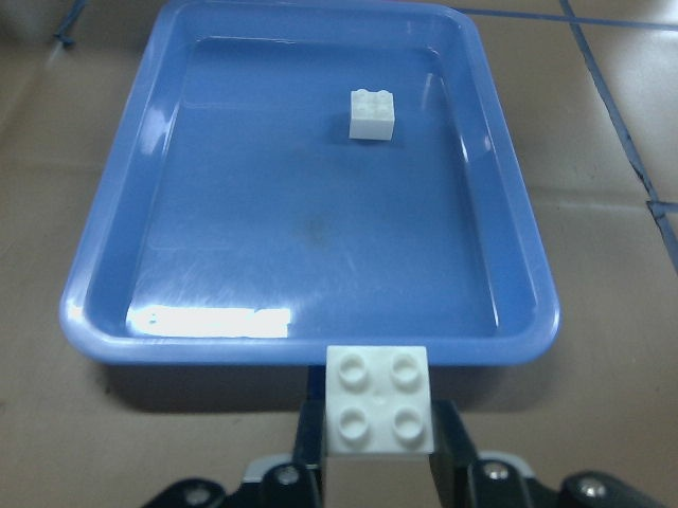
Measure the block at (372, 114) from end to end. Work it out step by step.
Real span ≈ 3.6 cm
Edges: (371, 138), (373, 92)
Span in pixels = √((373 - 371)² + (138 - 92)²) = 46 px
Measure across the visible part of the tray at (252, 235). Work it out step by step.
Real span ≈ 26.2 cm
Edges: (101, 183), (522, 183)
Span in pixels = 522 - 101 = 421 px
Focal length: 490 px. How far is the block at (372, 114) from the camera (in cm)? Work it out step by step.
Distance from the camera = focal length × real span / span in pixels = 490 × 3.6 / 46 = 38.3 cm
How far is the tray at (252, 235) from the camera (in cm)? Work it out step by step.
Distance from the camera = focal length × real span / span in pixels = 490 × 26.2 / 421 = 30.5 cm
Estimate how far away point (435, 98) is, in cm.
40.9
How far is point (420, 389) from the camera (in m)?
0.15
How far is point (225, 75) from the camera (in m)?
0.41
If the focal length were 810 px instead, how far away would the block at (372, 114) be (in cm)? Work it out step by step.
Distance from the camera = focal length × real span / span in pixels = 810 × 3.6 / 46 = 63.4 cm
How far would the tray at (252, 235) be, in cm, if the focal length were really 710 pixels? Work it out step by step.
Distance from the camera = focal length × real span / span in pixels = 710 × 26.2 / 421 = 44.2 cm
